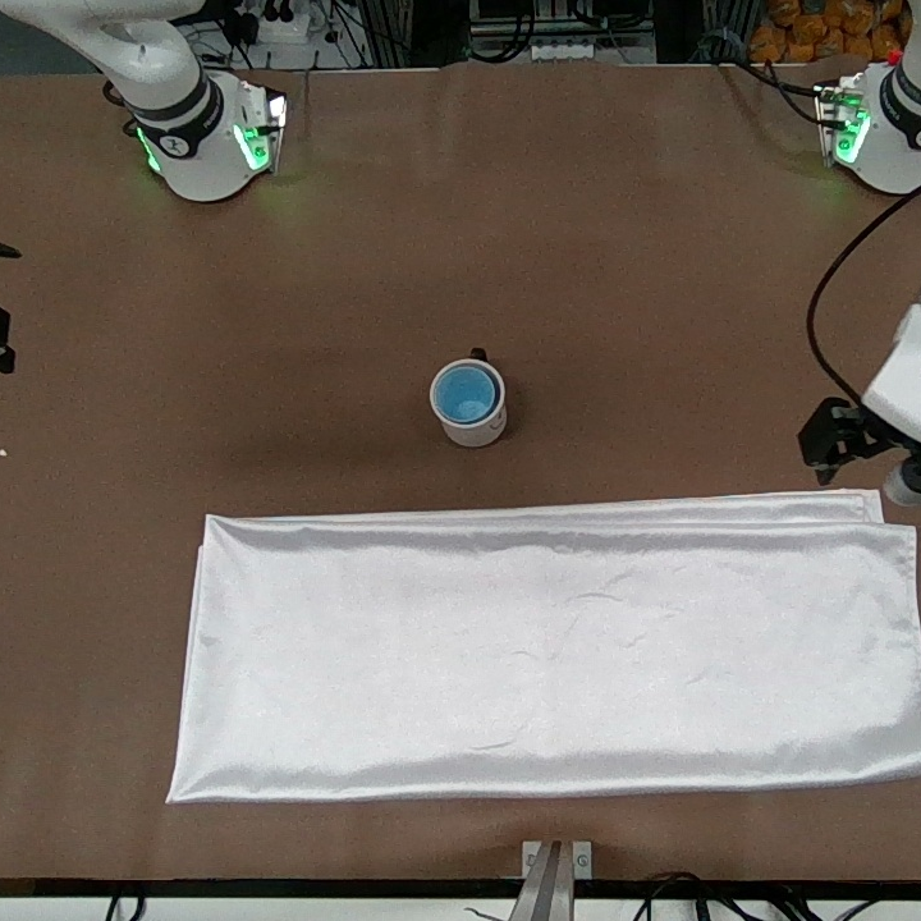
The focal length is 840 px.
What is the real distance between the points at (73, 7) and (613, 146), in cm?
71.8
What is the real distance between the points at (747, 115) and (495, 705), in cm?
95.8
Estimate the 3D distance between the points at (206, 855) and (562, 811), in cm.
41.2
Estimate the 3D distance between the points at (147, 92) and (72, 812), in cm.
89.1
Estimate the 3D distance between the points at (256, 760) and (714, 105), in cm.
114.5
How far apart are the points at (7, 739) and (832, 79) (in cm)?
146.8
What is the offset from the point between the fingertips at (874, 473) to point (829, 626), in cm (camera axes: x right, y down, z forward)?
7.8, 19.2, 34.3
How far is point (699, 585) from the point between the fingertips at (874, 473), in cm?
40.3
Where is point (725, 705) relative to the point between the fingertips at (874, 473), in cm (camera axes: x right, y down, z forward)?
-5.5, 28.1, 31.6
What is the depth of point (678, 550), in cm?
106.6
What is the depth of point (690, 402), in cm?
115.2
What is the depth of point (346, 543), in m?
1.078
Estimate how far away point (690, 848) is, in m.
0.962
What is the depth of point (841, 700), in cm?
100.8
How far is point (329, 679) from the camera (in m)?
1.032
